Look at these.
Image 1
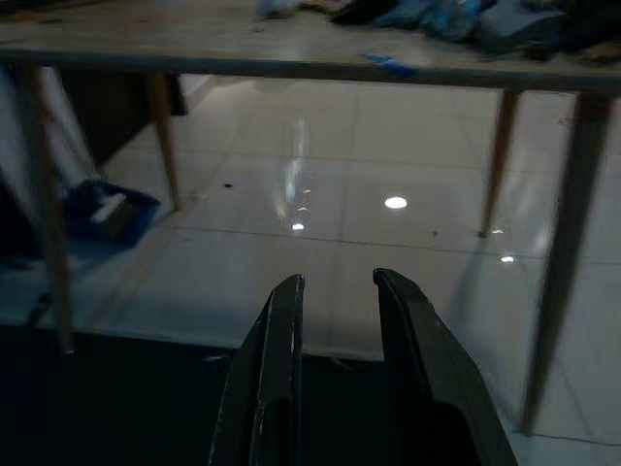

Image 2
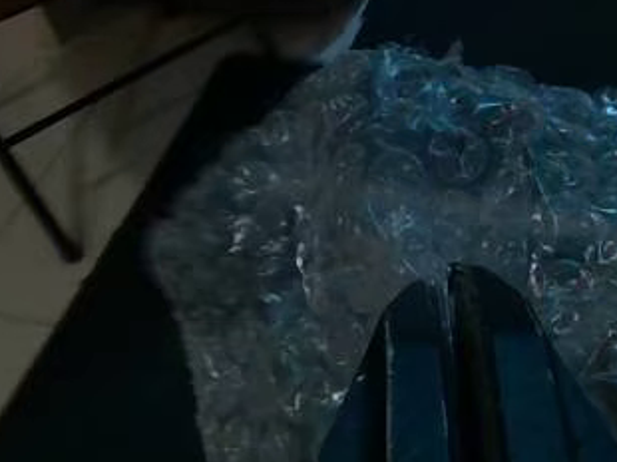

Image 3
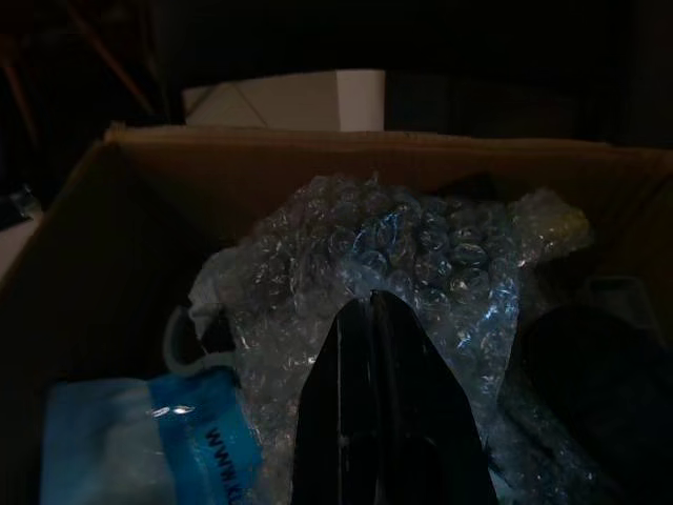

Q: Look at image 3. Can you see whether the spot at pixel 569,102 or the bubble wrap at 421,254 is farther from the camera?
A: The spot at pixel 569,102.
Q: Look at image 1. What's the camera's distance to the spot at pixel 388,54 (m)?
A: 0.44 m.
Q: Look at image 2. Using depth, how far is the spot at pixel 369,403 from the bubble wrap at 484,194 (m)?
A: 0.06 m.
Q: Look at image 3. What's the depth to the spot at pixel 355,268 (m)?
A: 0.13 m.
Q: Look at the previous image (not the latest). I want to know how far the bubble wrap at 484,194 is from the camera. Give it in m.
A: 0.13 m.
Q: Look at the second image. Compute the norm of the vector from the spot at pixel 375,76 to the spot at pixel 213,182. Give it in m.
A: 0.03 m.
